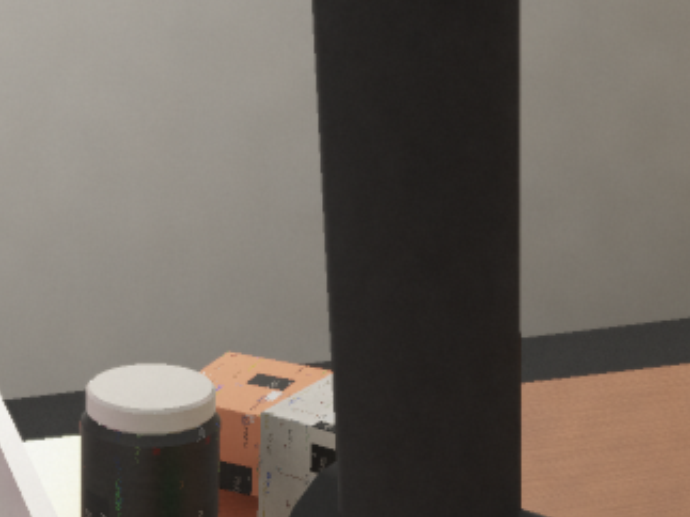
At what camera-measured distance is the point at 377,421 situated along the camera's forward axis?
19.11 inches

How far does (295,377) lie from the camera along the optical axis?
3.306ft

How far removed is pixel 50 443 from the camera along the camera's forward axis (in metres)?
1.02

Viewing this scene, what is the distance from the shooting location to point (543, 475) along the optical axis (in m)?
1.01

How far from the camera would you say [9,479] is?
80.5cm
